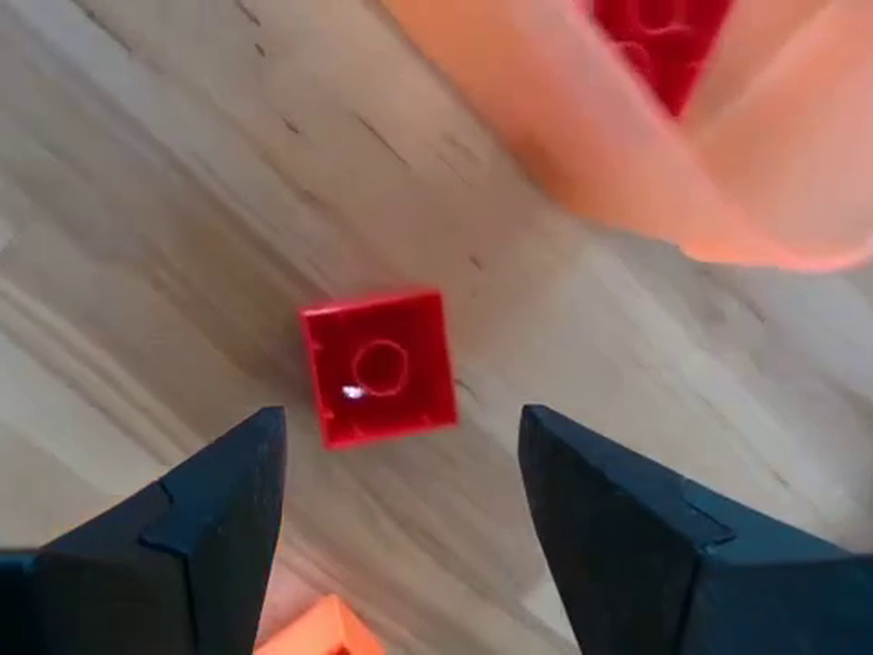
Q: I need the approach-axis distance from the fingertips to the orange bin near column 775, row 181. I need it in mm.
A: Still 74 millimetres.
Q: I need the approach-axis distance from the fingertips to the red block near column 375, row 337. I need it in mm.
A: Still 30 millimetres.
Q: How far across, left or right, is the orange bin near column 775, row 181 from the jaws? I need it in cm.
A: 10.8 centimetres to the right, roughly.
